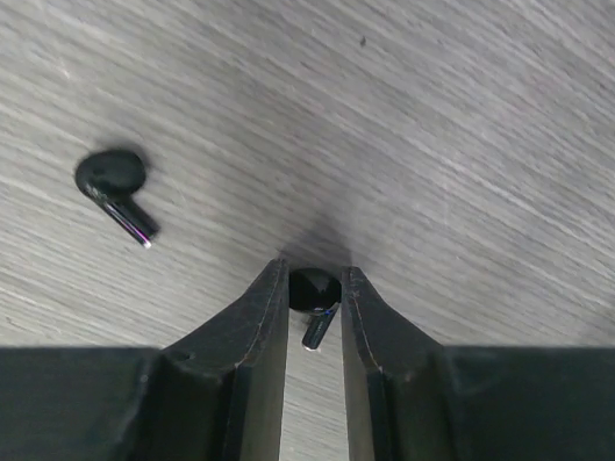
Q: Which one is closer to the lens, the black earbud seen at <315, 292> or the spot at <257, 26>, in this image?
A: the spot at <257, 26>
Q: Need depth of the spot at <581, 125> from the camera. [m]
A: 0.137 m
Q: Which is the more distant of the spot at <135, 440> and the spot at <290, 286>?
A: the spot at <290, 286>
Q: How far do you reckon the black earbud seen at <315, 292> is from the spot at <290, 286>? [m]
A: 0.009 m
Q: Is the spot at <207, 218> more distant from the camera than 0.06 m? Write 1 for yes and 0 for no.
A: 1
